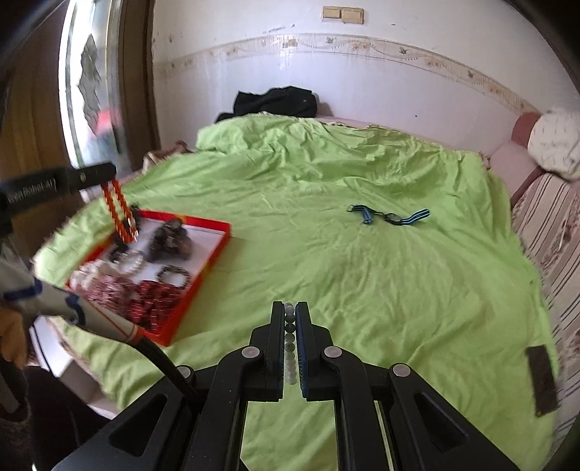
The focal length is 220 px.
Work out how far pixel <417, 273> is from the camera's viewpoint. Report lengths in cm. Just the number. 37.4
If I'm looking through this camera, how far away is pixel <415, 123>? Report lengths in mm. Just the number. 681
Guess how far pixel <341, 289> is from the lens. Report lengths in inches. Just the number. 13.7
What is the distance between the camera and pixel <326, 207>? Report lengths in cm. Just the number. 52.9
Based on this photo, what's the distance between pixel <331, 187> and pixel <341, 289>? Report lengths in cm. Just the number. 33.9
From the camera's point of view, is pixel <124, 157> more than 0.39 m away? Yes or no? Yes
